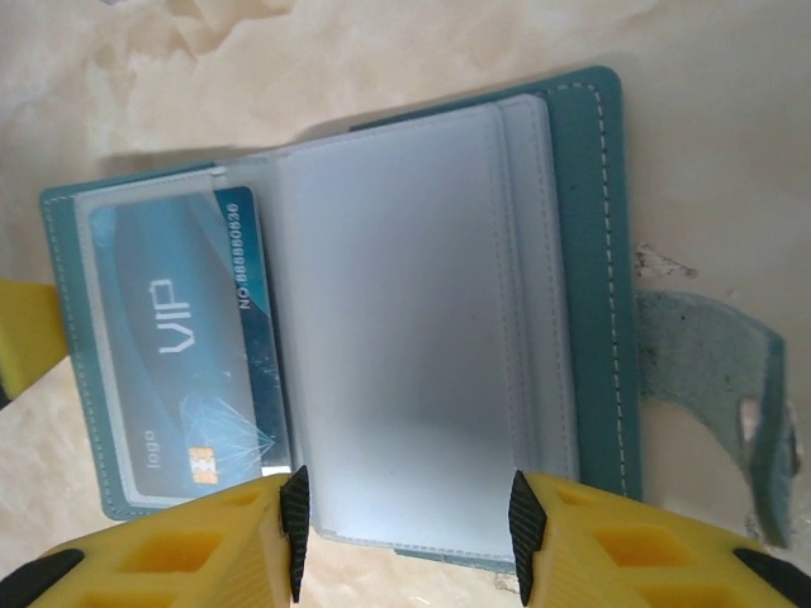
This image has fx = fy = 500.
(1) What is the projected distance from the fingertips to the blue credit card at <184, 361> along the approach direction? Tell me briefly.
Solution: 4.8 cm in the pointing direction.
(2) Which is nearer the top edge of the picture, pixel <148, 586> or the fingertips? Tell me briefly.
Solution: The fingertips are nearer the top of the picture than pixel <148, 586>.
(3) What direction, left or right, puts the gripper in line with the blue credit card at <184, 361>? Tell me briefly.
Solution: Left!
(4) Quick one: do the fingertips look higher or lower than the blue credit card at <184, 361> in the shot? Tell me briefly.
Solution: The fingertips are lower in the shot.
